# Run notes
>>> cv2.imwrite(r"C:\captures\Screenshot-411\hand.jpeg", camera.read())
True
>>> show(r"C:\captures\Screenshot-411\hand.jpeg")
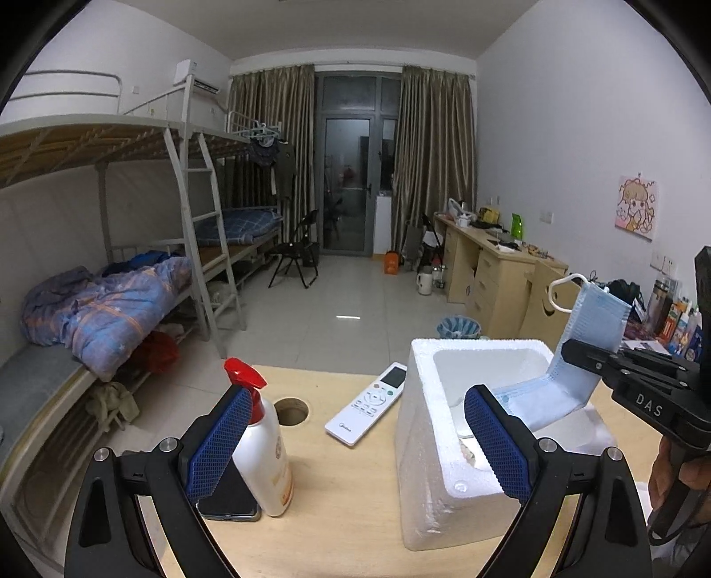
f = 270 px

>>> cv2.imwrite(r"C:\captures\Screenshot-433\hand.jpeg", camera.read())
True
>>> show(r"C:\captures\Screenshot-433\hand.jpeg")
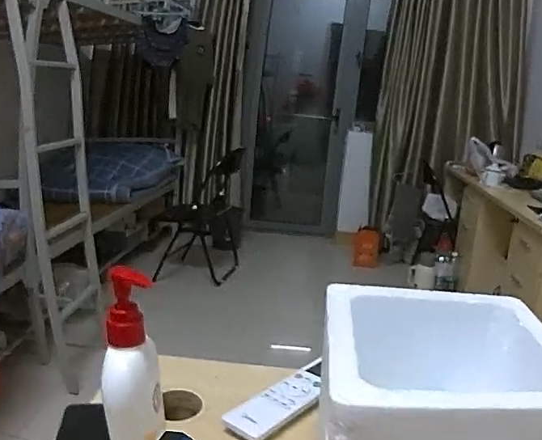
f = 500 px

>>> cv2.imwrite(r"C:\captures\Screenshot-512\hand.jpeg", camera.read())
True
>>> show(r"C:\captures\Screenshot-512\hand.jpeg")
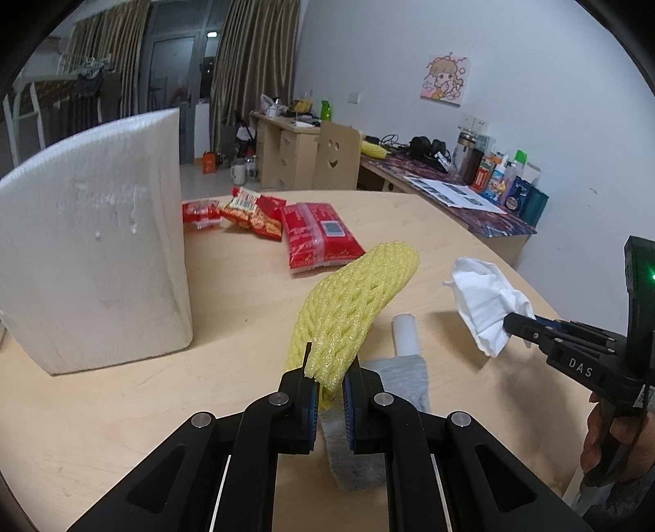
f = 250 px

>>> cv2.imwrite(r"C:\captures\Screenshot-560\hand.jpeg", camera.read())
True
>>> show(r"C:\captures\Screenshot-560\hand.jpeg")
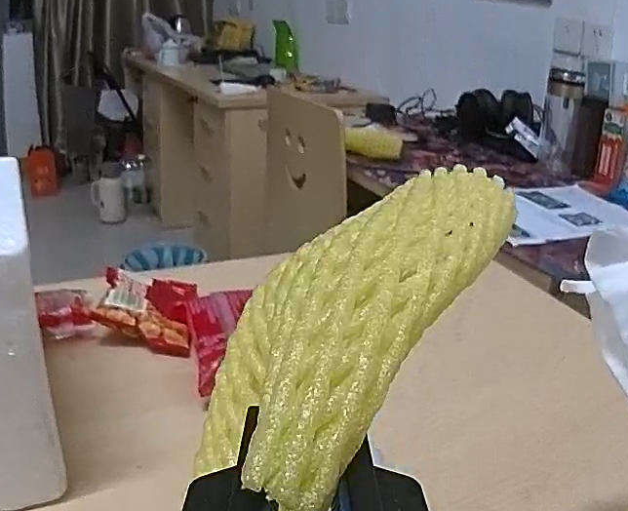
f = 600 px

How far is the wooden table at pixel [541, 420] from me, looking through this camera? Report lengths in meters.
0.4 metres.
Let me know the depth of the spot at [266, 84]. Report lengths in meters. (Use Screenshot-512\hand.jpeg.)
2.4 metres.
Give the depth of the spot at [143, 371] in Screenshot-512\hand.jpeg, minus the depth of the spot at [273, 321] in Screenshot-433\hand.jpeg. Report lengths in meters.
-2.3 metres.
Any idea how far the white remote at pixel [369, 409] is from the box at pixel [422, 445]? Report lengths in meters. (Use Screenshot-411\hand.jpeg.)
0.2 metres.
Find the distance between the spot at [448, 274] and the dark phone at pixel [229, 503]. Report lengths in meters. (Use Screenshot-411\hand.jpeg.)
2.6 metres.
